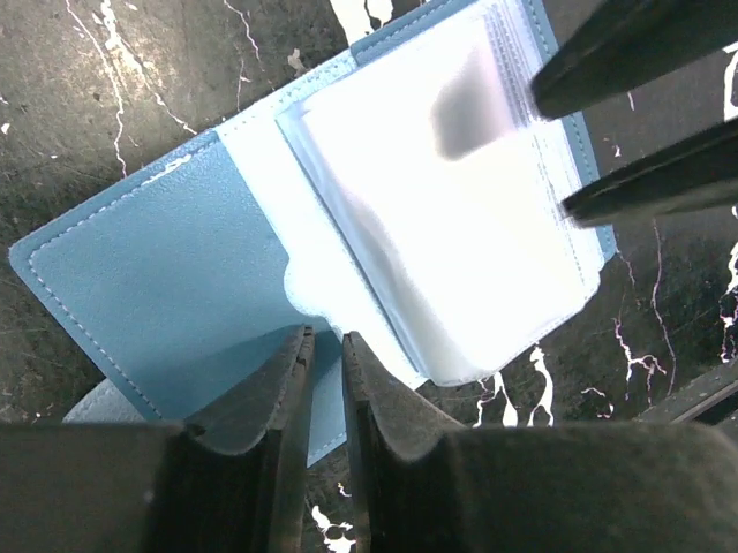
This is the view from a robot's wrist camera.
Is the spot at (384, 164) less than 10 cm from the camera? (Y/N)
N
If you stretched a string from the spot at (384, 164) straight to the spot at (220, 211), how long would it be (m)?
0.047 m
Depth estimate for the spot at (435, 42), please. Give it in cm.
14.2 cm
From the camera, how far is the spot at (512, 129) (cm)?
15.4 cm
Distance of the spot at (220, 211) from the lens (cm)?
13.3 cm
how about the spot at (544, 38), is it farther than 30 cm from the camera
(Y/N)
N
